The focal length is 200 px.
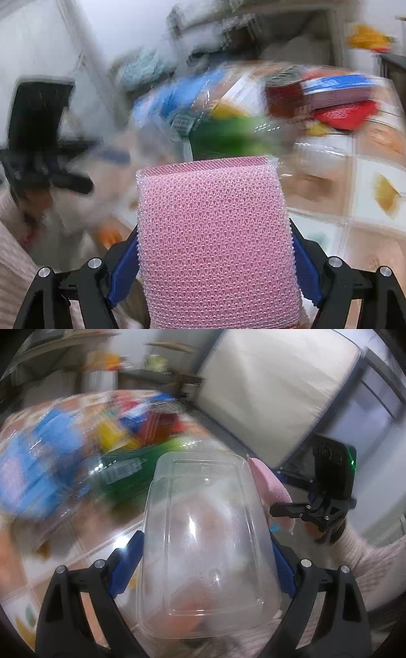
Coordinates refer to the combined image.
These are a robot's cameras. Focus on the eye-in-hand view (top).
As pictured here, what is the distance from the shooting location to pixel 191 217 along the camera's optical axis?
7.8cm

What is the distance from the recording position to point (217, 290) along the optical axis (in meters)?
0.064

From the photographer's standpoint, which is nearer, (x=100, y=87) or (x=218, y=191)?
(x=218, y=191)

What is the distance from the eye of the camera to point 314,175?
231 millimetres

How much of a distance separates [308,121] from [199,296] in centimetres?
34.3

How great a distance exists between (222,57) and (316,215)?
58.17 inches

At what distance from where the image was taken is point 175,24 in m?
1.205

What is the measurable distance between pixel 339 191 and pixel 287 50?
1500 millimetres

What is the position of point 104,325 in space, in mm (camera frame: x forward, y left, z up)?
(39, 32, -49)

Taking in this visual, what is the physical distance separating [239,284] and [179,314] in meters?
0.028

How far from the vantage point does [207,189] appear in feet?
0.275

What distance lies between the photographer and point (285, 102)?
279 mm

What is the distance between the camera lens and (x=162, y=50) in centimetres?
172.7

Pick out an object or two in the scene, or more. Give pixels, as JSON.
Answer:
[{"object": "pink mesh sponge", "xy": [216, 249]}]

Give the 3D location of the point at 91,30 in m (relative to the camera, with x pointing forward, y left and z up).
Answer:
(1.267, 1.045, 1.250)

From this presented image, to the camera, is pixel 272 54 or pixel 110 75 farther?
pixel 110 75

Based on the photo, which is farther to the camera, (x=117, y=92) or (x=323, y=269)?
(x=117, y=92)

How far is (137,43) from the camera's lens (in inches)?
62.12
